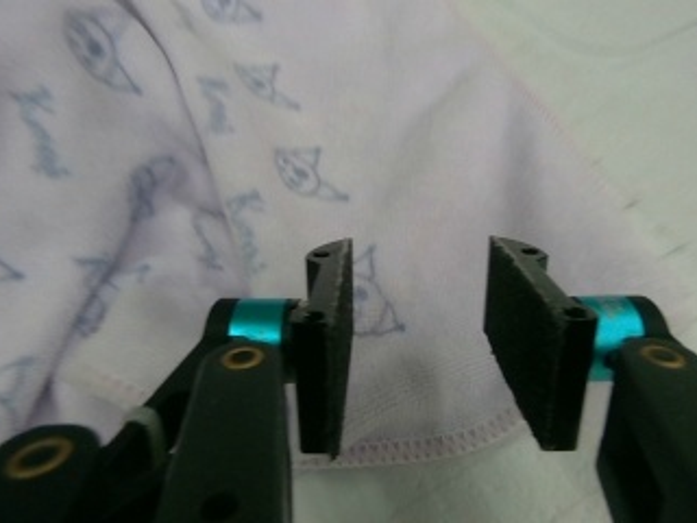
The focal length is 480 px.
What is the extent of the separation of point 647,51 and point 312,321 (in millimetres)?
178

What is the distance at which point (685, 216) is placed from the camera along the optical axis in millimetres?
136

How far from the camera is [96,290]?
0.123 m

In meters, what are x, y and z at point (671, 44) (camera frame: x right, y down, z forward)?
(0.123, -0.082, 0.172)

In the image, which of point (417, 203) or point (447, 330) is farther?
point (417, 203)

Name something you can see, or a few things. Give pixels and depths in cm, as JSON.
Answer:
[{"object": "stitched hem", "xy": [423, 443], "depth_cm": 11.8}]

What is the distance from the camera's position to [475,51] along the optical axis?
0.564 ft

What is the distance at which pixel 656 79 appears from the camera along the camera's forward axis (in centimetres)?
16.4

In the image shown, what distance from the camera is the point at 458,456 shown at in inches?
4.52

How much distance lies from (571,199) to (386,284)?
0.055m

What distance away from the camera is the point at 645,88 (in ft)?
0.534

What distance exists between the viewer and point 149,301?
11.9 cm

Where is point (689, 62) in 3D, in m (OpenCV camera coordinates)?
(0.125, -0.073, 0.166)

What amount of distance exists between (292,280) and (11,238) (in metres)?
0.070

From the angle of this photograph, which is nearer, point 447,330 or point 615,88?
point 447,330

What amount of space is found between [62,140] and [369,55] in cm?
10.7

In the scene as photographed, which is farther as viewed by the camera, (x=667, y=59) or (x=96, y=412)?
(x=667, y=59)

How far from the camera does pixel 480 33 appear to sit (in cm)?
18.4
